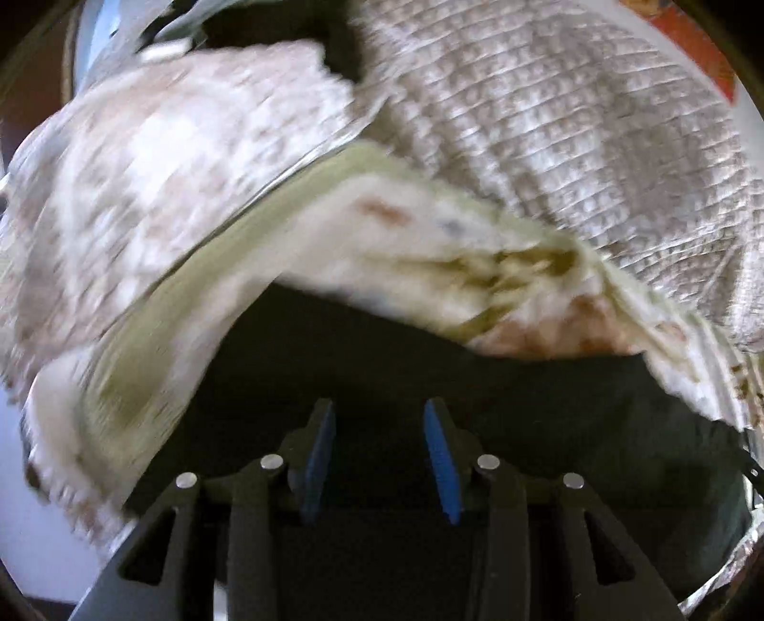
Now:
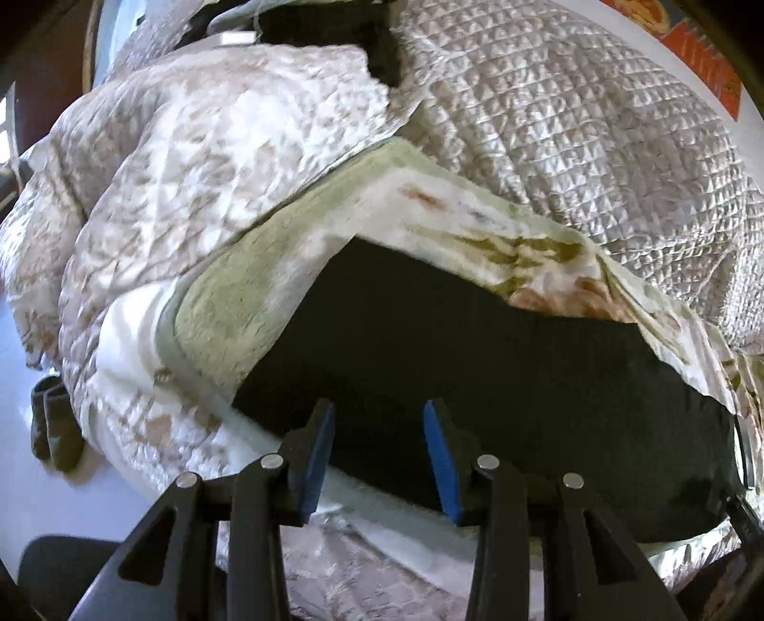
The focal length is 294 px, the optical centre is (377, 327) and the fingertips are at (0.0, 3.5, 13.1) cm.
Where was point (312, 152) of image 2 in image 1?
[240, 172]
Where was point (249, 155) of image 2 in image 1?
[156, 192]
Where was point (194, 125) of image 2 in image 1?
[95, 167]
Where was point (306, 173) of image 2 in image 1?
[236, 198]
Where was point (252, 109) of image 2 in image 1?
[157, 136]
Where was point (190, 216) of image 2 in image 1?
[107, 267]
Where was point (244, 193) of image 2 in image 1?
[157, 234]
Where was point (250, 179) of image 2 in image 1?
[161, 218]
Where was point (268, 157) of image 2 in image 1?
[178, 189]
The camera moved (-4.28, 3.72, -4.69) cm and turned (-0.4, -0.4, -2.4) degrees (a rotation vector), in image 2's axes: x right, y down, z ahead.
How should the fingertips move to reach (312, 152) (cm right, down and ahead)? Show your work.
Match in image 1: (240, 172)
Lens distortion: too large to triangulate
Depth by eye ≈ 25.2 cm
Right of the camera ≈ -6.6 cm
Down from the camera ≈ -17.7 cm
Offset = (right, down, depth) − fingertips = (-6.6, -17.7, 25.2) − (0.0, 3.5, 13.1) = (-6.6, -21.2, 12.1) cm
Between the fingers? no
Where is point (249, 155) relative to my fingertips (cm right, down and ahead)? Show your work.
Match in image 1: (156, 192)
Lens distortion: too large to triangulate
Depth by eye ≈ 18.8 cm
Right of the camera ≈ -10.2 cm
Down from the camera ≈ -13.7 cm
Offset = (right, down, depth) − fingertips = (-10.2, -13.7, 18.8) − (0.0, 3.5, 13.1) = (-10.2, -17.2, 5.7) cm
Between the fingers? no
